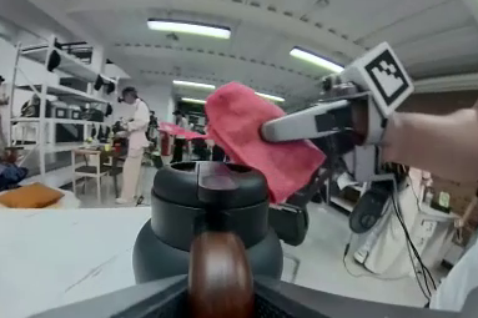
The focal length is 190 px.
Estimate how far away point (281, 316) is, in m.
0.069
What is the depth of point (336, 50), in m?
2.459
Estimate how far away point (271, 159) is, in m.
0.213
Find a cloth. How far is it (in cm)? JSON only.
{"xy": [237, 112], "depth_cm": 21.5}
